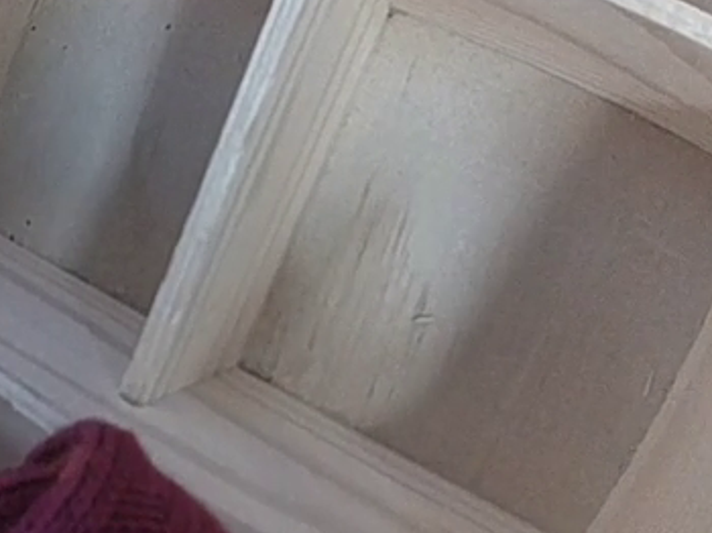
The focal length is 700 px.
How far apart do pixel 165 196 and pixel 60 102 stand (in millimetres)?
33

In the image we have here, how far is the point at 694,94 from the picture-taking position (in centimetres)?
8.9

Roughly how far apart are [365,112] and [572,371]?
56 mm

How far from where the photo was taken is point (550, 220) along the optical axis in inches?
4.52

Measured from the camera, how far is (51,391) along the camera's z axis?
8.2 cm

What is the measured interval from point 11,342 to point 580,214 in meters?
0.091

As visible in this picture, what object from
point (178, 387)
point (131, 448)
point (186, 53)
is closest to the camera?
point (131, 448)

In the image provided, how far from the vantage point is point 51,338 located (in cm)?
9.8

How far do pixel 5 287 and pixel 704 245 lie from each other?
0.390 ft

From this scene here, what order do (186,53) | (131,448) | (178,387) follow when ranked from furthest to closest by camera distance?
(186,53) > (178,387) > (131,448)

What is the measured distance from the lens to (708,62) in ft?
0.251

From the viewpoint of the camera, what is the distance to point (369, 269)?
0.121 m

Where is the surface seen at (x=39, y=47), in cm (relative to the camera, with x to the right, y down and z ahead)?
(-6.6, -4.8, 13.4)

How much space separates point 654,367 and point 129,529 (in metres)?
0.090

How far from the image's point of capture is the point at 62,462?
6.0 cm

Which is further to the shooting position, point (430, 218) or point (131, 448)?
point (430, 218)

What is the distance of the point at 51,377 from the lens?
3.38 inches

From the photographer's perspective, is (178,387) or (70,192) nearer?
(178,387)

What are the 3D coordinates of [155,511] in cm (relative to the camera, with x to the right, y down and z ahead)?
(-1.8, 2.3, 6.0)

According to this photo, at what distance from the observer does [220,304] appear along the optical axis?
0.332 ft

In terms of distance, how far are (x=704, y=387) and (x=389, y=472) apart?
2.06 inches

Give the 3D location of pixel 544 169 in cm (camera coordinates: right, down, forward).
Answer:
(3.2, -1.6, 11.5)

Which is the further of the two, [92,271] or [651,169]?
[92,271]
